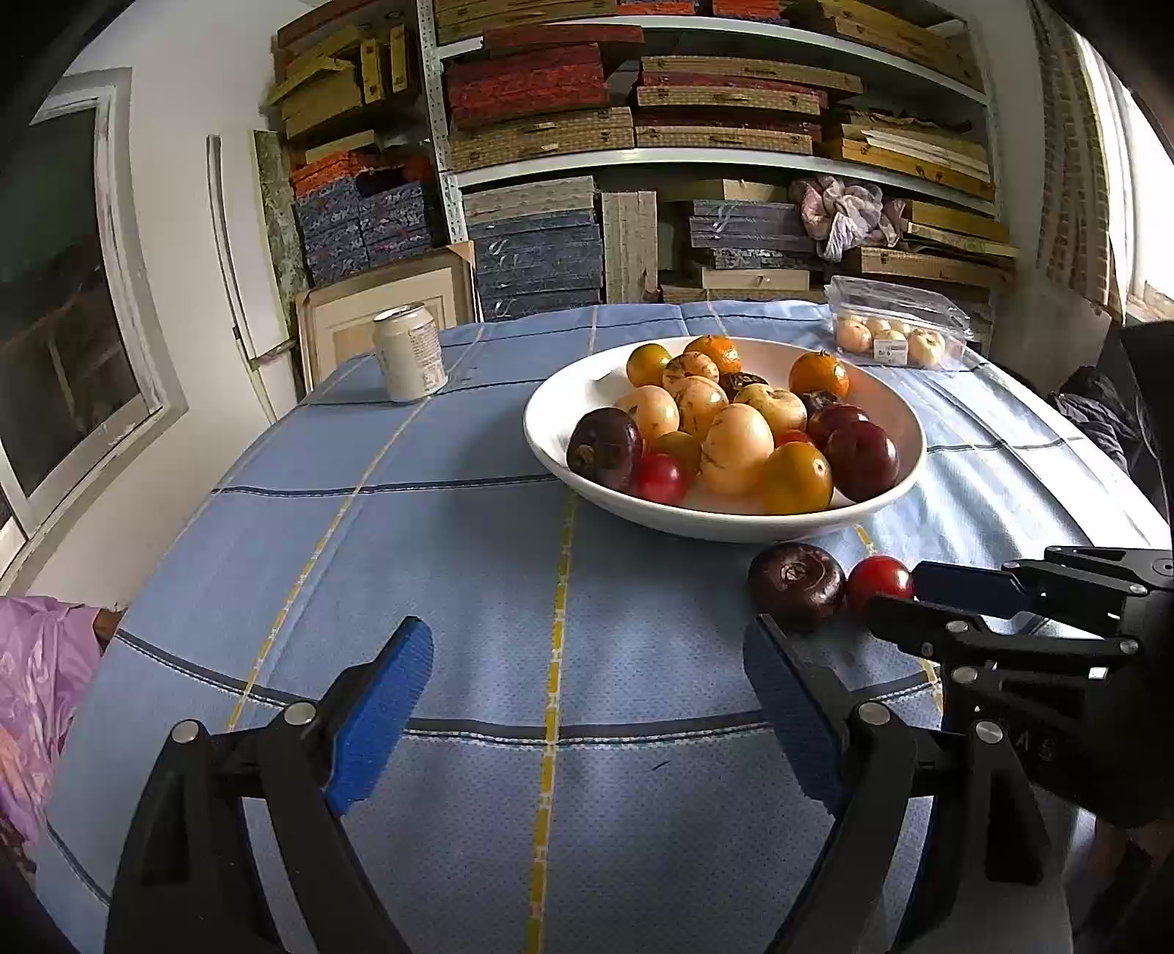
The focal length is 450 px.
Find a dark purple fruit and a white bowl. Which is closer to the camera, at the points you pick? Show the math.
Dark purple fruit: at (605, 448), depth: about 20.6 cm
White bowl: at (593, 382), depth: about 34.3 cm
Compare the depths: 20.6 < 34.3
Closer to the camera: dark purple fruit
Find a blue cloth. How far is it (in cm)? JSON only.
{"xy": [365, 511], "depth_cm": 27.2}
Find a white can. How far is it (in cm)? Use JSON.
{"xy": [405, 336], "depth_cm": 37.1}
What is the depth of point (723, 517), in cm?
17.4
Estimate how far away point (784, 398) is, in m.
0.245
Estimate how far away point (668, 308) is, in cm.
56.8
